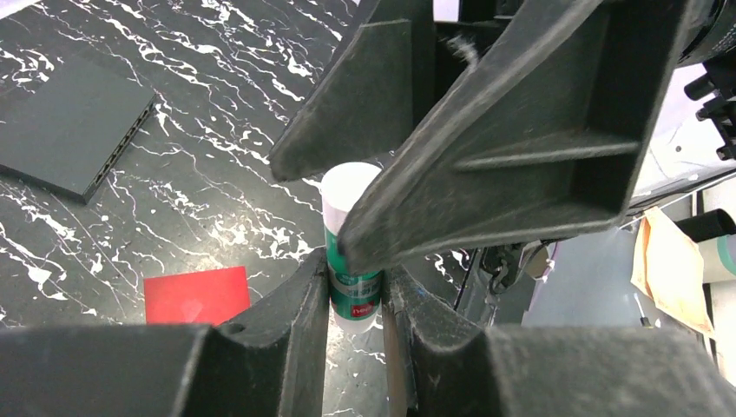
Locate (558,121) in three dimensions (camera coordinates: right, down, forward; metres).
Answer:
(0.054, -0.025, 0.101)

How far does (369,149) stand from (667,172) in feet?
1.47

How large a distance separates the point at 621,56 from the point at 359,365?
454 mm

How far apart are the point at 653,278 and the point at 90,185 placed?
3.316 ft

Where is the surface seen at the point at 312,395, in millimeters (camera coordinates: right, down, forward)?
(-12, 46, 95)

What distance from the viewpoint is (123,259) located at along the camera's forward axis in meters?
0.41

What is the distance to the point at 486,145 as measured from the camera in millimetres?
93

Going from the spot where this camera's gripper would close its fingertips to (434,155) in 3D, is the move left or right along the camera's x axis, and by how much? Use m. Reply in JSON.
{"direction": "right", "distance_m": 0.019}

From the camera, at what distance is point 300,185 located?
1.762 ft

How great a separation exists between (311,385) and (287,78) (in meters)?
0.58

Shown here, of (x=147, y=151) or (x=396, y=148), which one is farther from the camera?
(x=147, y=151)

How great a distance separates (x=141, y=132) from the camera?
0.47 m

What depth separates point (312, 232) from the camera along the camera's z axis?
20.37 inches

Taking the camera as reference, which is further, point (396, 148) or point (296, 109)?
point (296, 109)

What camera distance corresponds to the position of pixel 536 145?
0.322ft

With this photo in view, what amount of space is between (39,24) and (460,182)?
0.61m

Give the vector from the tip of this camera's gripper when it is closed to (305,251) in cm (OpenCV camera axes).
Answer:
(-7.2, 3.5, 35.5)

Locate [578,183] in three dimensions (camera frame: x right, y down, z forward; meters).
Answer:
(0.066, -0.009, 0.112)

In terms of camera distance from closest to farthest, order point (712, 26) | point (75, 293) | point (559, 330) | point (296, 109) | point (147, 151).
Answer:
point (559, 330), point (712, 26), point (75, 293), point (147, 151), point (296, 109)

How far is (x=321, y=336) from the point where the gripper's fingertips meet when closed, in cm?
4.2

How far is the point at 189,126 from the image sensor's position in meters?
0.50

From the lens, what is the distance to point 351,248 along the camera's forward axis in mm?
90

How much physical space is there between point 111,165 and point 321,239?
26.9 cm

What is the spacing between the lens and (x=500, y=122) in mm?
92

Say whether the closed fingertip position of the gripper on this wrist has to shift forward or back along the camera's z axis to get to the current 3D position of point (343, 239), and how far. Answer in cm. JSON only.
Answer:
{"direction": "back", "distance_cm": 5.8}

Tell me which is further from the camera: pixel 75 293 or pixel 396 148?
pixel 75 293

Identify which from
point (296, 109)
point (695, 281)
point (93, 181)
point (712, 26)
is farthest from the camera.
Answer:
point (695, 281)
